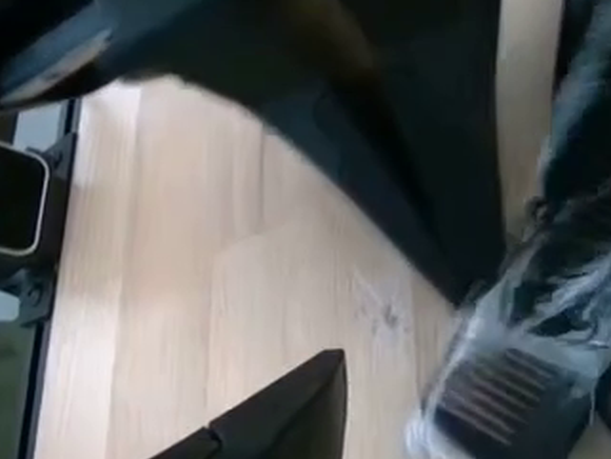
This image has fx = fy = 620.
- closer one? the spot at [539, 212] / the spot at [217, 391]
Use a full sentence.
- Of the spot at [539, 212] and the spot at [217, 391], nearest the camera position is the spot at [539, 212].
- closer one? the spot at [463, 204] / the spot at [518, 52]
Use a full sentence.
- Of the spot at [463, 204] and the spot at [518, 52], nearest the camera position is the spot at [463, 204].
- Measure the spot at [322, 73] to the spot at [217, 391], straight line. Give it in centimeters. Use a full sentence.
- In the real scene, the spot at [322, 73] and the spot at [217, 391] are separated by 9.7 cm, point to point.
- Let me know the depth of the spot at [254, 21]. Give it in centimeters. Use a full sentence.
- Looking through the camera, the spot at [254, 21] is about 9.2 cm away.
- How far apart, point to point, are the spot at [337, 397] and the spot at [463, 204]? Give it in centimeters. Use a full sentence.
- A string stretched from the spot at [337, 397] to the spot at [463, 204] would measure 3.9 cm.
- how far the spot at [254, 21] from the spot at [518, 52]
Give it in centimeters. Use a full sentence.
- Measured in 3D, the distance from the spot at [254, 21] to the spot at [518, 52] is 6.4 cm.
